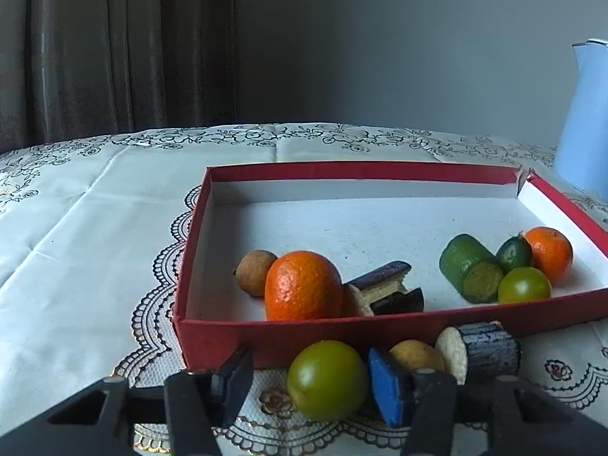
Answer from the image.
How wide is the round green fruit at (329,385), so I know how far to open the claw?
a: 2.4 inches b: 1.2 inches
b
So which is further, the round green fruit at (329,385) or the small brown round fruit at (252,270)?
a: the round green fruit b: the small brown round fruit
b
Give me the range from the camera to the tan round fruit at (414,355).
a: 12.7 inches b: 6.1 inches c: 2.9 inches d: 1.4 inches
b
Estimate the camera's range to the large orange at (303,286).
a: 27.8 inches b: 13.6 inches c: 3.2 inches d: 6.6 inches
d
